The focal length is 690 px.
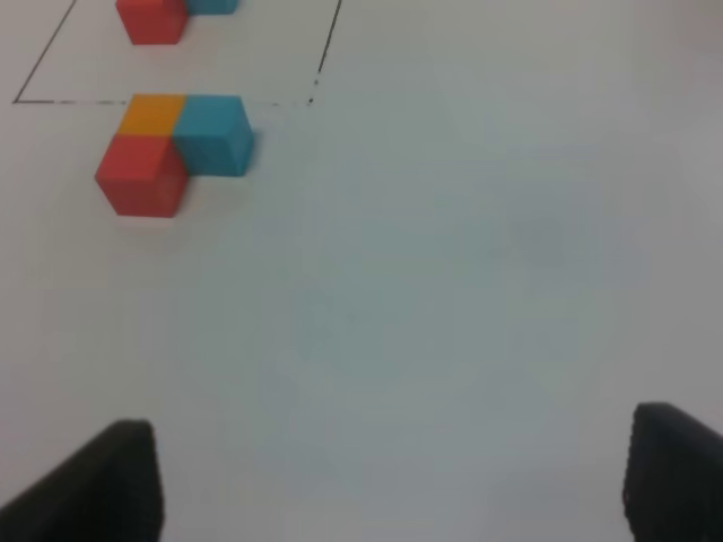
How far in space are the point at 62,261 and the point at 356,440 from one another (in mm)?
234

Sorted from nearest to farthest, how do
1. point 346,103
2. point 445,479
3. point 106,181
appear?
point 445,479, point 106,181, point 346,103

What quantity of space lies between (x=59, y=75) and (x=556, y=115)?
0.399 m

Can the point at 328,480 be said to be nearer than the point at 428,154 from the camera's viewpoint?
Yes

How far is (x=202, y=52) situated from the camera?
0.574 m

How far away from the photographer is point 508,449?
0.356 meters

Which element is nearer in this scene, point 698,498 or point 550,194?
point 698,498

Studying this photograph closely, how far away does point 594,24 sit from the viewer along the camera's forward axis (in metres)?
0.553

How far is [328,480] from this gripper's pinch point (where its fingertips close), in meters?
0.247

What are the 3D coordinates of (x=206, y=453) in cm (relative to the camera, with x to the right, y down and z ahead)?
(-8.4, 9.7, 36.8)

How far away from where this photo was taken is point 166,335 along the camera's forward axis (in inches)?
16.29

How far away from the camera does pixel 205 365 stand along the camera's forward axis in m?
0.400

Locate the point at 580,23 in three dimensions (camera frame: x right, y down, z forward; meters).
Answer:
(0.173, -0.199, 0.556)

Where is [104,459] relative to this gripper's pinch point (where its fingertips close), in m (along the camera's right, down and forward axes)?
(-0.040, -0.003, -0.020)

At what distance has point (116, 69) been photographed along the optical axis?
0.570 meters

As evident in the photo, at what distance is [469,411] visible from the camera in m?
0.369

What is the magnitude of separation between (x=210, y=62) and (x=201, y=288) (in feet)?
0.744

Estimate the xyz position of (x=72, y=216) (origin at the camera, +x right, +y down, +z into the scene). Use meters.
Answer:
(-0.200, -0.038, 0.478)

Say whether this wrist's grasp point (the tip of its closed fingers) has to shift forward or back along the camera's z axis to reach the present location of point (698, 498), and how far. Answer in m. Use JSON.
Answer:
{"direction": "back", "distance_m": 0.024}

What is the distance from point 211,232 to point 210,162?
0.052m

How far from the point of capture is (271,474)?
14.10 inches

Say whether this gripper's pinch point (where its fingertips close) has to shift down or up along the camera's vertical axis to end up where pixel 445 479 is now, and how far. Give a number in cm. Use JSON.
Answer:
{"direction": "down", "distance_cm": 7.5}

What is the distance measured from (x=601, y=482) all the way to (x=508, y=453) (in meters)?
0.046

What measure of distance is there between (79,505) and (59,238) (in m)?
0.415

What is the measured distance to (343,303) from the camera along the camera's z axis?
41.7 centimetres

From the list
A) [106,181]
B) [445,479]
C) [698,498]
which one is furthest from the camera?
[106,181]

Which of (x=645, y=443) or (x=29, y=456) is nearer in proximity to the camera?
(x=645, y=443)
